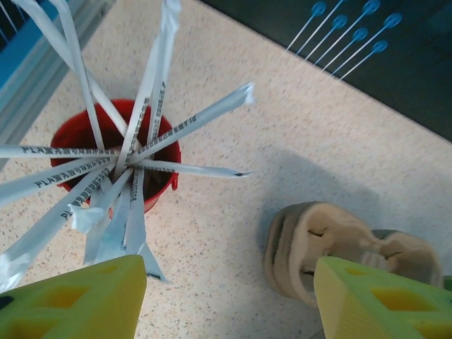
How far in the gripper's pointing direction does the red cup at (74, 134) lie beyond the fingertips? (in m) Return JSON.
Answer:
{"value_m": 0.146}
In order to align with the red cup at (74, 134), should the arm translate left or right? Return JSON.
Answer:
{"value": "left"}
